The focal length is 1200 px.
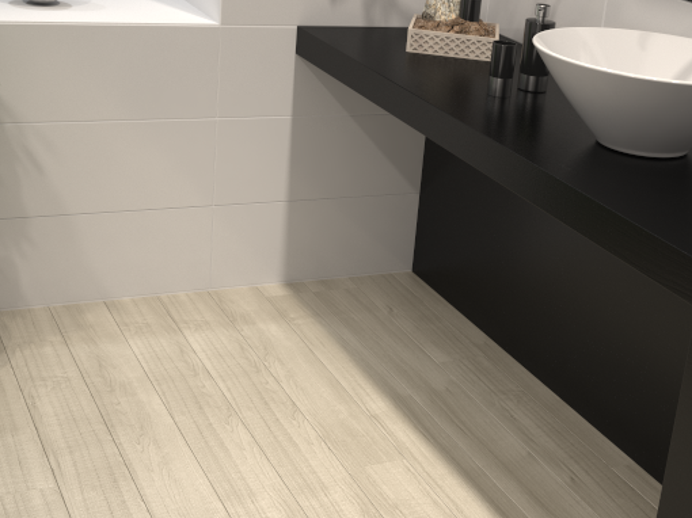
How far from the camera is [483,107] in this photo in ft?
9.54

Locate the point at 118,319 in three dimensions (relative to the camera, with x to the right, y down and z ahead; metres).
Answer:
(-0.66, 0.18, 3.64)

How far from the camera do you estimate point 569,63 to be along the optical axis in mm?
2471

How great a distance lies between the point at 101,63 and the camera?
137 inches

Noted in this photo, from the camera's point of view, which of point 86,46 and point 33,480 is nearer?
point 33,480

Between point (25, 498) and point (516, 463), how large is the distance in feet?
3.79

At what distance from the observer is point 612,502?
2.86 metres

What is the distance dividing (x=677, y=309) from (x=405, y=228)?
140 centimetres

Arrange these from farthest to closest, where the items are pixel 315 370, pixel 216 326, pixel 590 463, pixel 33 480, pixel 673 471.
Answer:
pixel 216 326 > pixel 315 370 > pixel 590 463 > pixel 33 480 > pixel 673 471

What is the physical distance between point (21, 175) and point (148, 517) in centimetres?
123

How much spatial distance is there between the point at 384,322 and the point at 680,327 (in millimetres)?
1147

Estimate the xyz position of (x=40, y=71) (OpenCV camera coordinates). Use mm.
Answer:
(-836, -518, 3421)

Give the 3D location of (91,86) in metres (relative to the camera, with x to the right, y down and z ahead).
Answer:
(-0.71, -0.49, 3.49)

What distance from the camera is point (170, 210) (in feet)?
12.2

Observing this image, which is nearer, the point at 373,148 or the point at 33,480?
the point at 33,480

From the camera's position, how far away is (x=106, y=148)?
11.7ft

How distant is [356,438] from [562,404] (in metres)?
0.62

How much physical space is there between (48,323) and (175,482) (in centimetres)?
93

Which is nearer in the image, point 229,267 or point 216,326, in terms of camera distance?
point 216,326

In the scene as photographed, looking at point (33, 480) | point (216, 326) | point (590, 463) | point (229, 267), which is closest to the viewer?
point (33, 480)

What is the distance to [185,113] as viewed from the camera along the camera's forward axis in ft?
11.9

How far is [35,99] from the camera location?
344cm

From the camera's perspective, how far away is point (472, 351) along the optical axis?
3.59 meters
